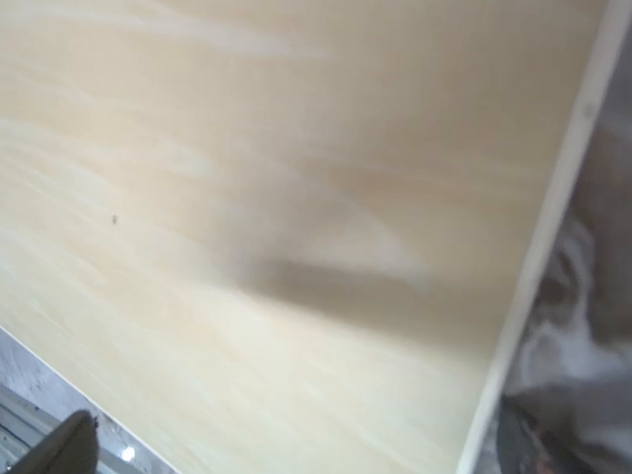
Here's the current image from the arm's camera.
[request] Q: in the tool frame, how should the end effector translate to align with the board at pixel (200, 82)?
a. 25mm to the right, then 67mm up
b. 25mm to the left, then 67mm up
c. 25mm to the right, then 67mm down
d. 25mm to the left, then 67mm down
[reply] b.
[request] How far forward must the end effector still travel before its fingertips draw level with the board?
a. 40mm
b. 26mm
[reply] a.
